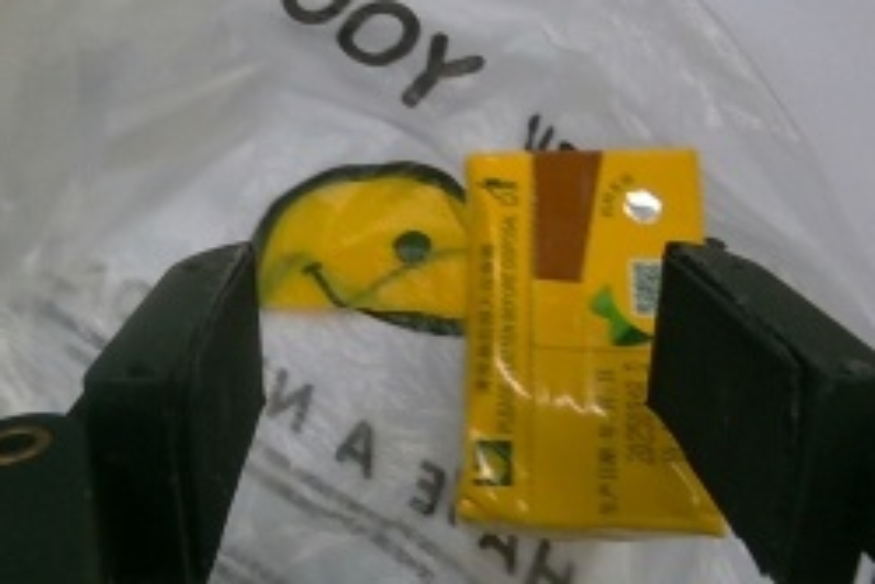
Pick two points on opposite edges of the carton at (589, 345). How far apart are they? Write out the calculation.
Physical size ~ 6.6 cm
Opposite edges: (589, 152), (589, 533)
Size in the image = 533 - 152 = 381 px
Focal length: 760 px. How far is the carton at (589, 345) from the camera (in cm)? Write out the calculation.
Depth = focal length * physical size / size in the image = 760 * 6.6 / 381 = 13.2 cm
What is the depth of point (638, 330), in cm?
13.2
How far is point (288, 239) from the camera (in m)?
0.246
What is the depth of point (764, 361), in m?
0.079
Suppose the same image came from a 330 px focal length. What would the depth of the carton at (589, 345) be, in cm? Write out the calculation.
Depth = focal length * physical size / size in the image = 330 * 6.6 / 381 = 5.7 cm
